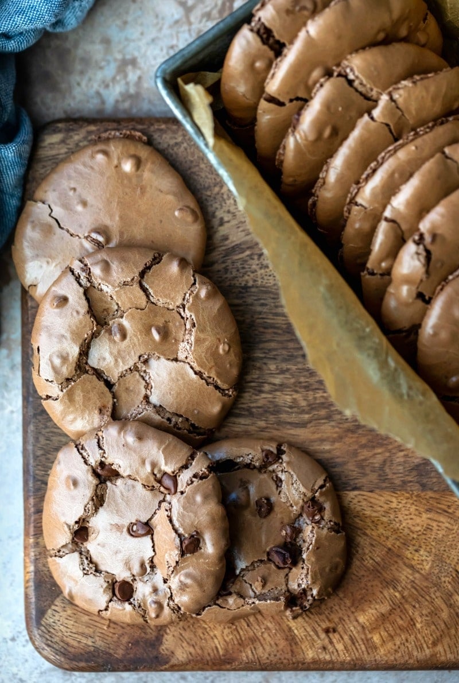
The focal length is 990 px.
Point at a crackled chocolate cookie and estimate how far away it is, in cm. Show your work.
Pixel: (135, 345)
Edges: (36, 321), (239, 368)
Span in pixels = sqrt((239 - 36)**2 + (368 - 321)**2) = 208 px
Real span ~ 8.8 cm
Depth = focal length * real span / span in pixels = 990 * 8.8 / 208 = 41.9 cm
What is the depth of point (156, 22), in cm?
45.8
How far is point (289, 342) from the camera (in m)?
0.435
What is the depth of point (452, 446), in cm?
35.2
